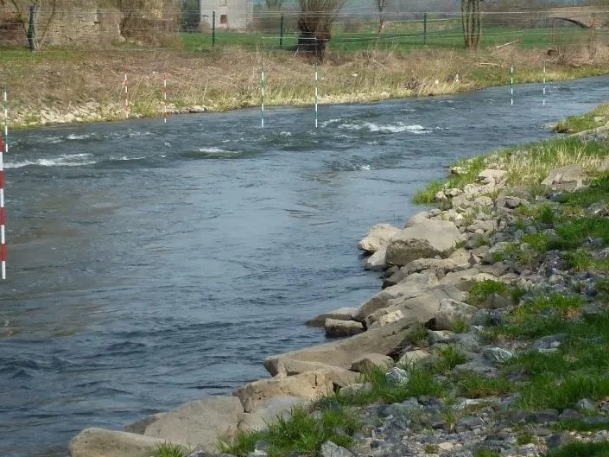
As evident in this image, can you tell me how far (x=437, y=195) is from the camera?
20.8 m

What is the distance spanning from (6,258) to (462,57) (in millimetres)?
38341

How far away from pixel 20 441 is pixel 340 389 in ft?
7.87

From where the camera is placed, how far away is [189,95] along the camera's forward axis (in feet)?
135

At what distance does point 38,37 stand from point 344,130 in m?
18.9

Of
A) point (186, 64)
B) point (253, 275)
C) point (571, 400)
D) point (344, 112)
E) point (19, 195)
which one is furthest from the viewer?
point (186, 64)

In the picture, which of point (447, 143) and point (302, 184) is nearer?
point (302, 184)

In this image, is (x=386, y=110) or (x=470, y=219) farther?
(x=386, y=110)

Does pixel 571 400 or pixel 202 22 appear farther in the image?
pixel 202 22

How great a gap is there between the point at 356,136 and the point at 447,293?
20260 mm

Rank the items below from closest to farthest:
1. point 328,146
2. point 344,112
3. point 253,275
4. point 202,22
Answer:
point 253,275 → point 328,146 → point 344,112 → point 202,22

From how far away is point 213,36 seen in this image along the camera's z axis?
54.4 metres

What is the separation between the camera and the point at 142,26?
2155 inches

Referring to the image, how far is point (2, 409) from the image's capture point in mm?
10293

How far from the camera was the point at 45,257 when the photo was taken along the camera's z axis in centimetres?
1683

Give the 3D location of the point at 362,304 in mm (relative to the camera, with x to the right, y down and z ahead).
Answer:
(588, 771, 12874)

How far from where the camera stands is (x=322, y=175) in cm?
2497

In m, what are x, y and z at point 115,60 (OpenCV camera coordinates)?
(-6.57, -5.86, 44.28)

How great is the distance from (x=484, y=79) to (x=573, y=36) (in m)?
10.5

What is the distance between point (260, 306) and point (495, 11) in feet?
154

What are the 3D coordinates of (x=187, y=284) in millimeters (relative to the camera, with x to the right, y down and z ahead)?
(-1376, 663, 15061)

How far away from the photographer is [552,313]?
1001 cm

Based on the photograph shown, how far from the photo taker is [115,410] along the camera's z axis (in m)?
10.2
